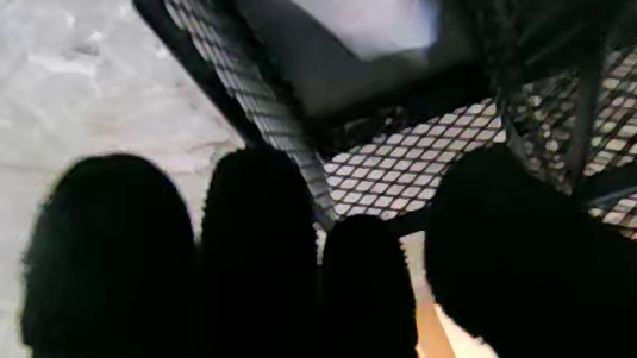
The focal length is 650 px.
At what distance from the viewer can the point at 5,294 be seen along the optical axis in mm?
249

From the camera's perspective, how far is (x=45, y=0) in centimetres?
14.2

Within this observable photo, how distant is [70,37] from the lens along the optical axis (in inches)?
5.93

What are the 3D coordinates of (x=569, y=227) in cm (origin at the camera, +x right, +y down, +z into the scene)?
(3.0, 0.6, 7.4)

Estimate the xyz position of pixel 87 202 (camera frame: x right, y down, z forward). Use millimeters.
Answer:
(-25, 3, 74)

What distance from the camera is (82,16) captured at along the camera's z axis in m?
0.146

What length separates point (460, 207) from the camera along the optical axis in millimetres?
82

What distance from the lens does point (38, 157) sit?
0.183 m

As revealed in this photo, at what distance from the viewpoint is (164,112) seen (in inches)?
7.03

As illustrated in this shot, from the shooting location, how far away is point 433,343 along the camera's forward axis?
365 mm

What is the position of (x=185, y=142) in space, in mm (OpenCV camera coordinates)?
(-36, -9, 190)

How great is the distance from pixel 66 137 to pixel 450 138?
0.345ft

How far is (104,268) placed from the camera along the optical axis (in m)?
0.072
